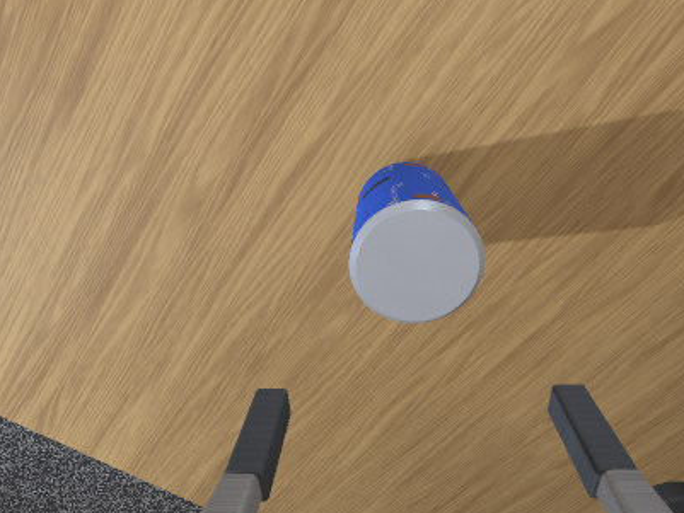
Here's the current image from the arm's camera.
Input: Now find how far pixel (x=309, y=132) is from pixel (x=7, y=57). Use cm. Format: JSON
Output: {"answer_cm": 20.5}
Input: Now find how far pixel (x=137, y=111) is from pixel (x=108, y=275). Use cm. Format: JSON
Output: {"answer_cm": 14.0}
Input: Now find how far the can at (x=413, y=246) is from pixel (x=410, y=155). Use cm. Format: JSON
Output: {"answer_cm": 11.4}
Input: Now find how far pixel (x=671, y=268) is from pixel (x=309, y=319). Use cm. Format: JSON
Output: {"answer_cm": 30.9}
